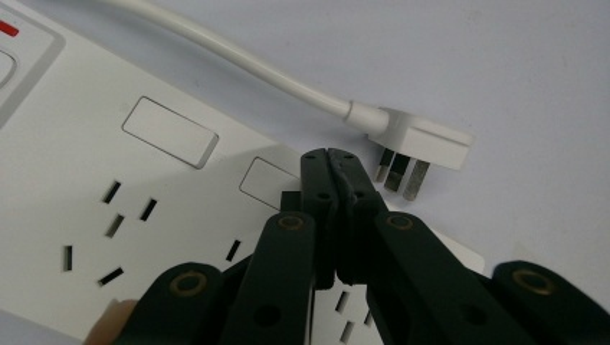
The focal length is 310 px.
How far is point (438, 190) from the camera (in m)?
0.158
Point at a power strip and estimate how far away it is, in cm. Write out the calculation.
Pixel: (143, 181)
Edges: (28, 320), (158, 79)
Span in pixels = √((158 - 28)² + (320 - 79)²) = 274 px
True span ≈ 8.4 cm
Depth = focal length · true span / span in pixels = 310 · 8.4 / 274 = 9.5 cm
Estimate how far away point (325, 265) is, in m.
0.079
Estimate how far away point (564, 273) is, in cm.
17.2
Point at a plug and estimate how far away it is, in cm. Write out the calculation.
Pixel: (416, 138)
Edges: (388, 188), (414, 115)
Span in pixels = √((414 - 388)² + (188 - 115)²) = 77 px
True span ≈ 3.3 cm
Depth = focal length · true span / span in pixels = 310 · 3.3 / 77 = 13.3 cm
